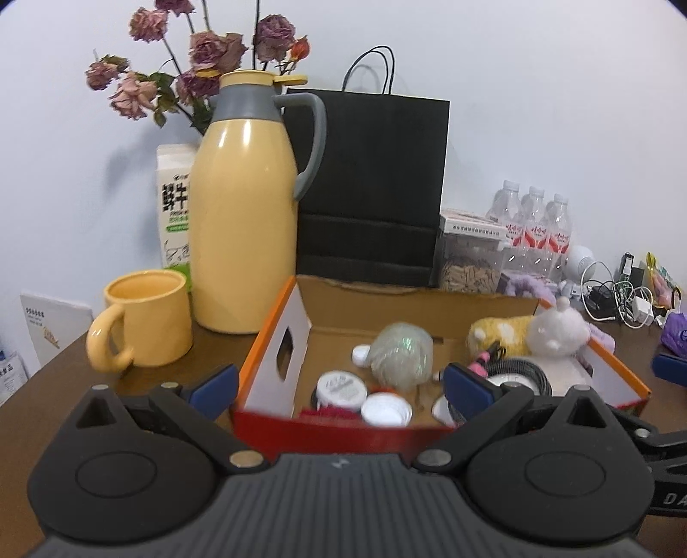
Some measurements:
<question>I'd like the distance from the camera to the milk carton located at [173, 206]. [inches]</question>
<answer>16.3 in</answer>
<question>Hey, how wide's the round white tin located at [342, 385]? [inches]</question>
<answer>1.6 in</answer>
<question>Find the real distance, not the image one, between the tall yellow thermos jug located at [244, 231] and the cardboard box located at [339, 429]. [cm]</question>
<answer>24.8 cm</answer>
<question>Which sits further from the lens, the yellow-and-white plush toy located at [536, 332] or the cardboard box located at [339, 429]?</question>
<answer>the yellow-and-white plush toy</answer>
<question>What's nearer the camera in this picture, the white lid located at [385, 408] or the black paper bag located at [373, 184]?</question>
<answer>the white lid</answer>
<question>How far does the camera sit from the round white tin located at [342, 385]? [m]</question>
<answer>0.252 m</answer>
